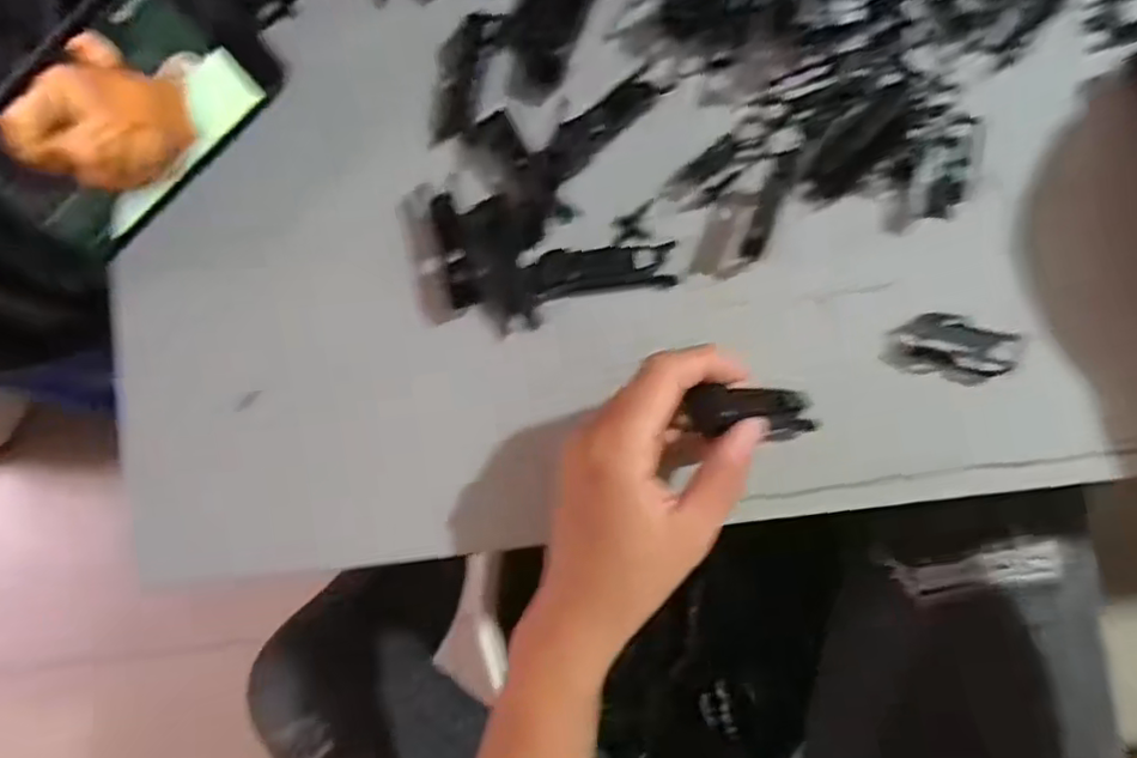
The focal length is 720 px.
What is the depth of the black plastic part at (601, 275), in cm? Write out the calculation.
Edge pixels: (525, 270), (669, 255)
True span ~ 6.8 cm
Span in pixels = sqrt((669 - 525)**2 + (270 - 255)**2) = 145 px
Depth = focal length * true span / span in pixels = 720 * 6.8 / 145 = 33.8 cm
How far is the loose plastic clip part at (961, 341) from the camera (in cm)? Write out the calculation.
Edge pixels: (885, 340), (1021, 350)
True span ~ 5.9 cm
Span in pixels = sqrt((1021 - 885)**2 + (350 - 340)**2) = 136 px
Depth = focal length * true span / span in pixels = 720 * 5.9 / 136 = 31.2 cm
